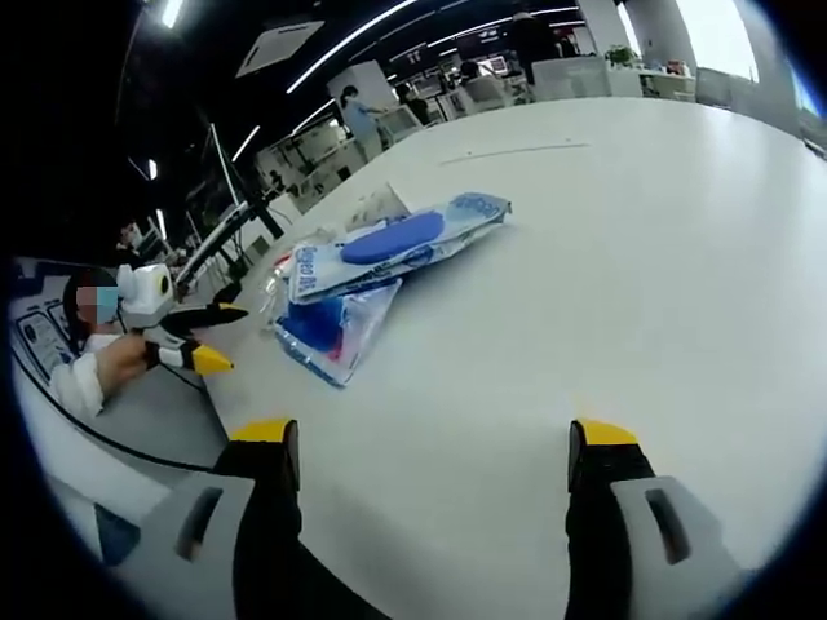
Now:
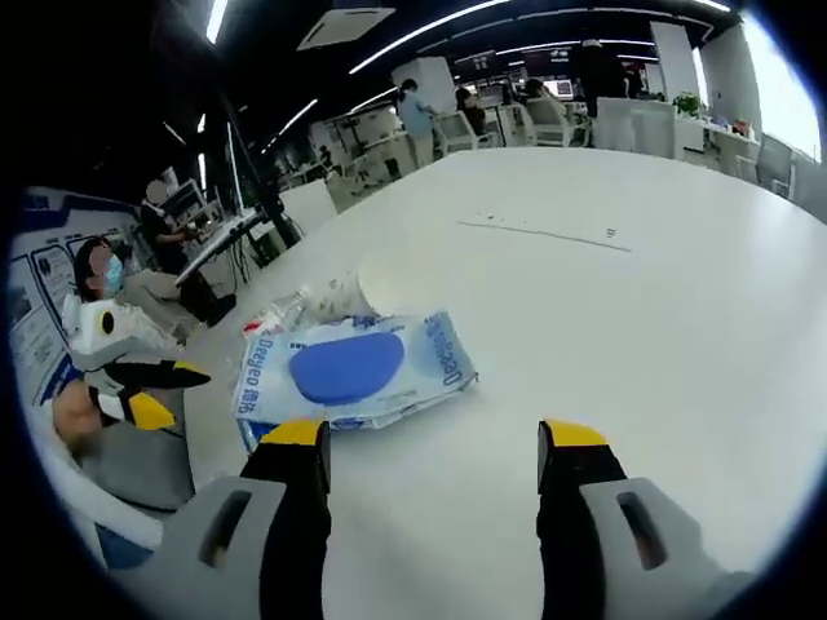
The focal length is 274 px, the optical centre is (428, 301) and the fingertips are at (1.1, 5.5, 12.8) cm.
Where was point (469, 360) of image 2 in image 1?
[502, 198]
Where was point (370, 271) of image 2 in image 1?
[394, 184]
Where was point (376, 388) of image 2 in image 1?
[432, 237]
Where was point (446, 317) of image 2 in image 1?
[469, 193]
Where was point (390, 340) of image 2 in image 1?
[429, 215]
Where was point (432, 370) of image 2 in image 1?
[473, 216]
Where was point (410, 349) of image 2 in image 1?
[447, 216]
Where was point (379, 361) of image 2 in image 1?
[425, 225]
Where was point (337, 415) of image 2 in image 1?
[405, 254]
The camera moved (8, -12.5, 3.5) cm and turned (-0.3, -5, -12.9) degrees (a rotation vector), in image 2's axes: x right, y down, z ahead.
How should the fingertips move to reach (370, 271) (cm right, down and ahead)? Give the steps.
In image 1: (394, 184)
Lens distortion: too large to triangulate
Depth ≈ 28.2 cm
Right of the camera = (x - centre x) · depth / focal length = (370 - 428) · 28.2 / 274 = -6.0 cm
Down from the camera = (y - centre y) · depth / focal length = (271 - 301) · 28.2 / 274 = -3.1 cm
Offset = (right, down, depth) - fingertips = (-6.0, -3.1, 28.2) - (1.1, 5.5, 12.8) = (-7.1, -8.6, 15.4) cm
Is that point where the fingertips would close? no
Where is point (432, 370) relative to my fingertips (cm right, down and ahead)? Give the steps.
In image 1: (473, 216)
Lens distortion: small
Corrected for the turn = (473, 216) rotated by (0.3, 5, 12.9) degrees = (516, 228)
Parallax in y = 228 - 370 = -142 px
Pixels from centre = 228 - 301 = -73 px
Depth = (focal length · move down - pixels from centre · move ahead) / parallax = (274 · (-12.5) - (-73) · 3.5) / (-142) = (-3425 - (-255.5)) / (-142) = -3169.5 / (-142) = 22.3 cm
Right of the camera = (x - centre x) · depth / focal length = (432 - 428) · 22.3 / 274 = 0.3 cm
Down from the camera = (y - centre y) · depth / focal length = (370 - 301) · 22.3 / 274 = 5.6 cm
Offset = (right, down, depth) - fingertips = (0.3, 5.6, 22.3) - (1.1, 5.5, 12.8) = (-0.8, 0.1, 9.5) cm
Is that point where the fingertips would close? no
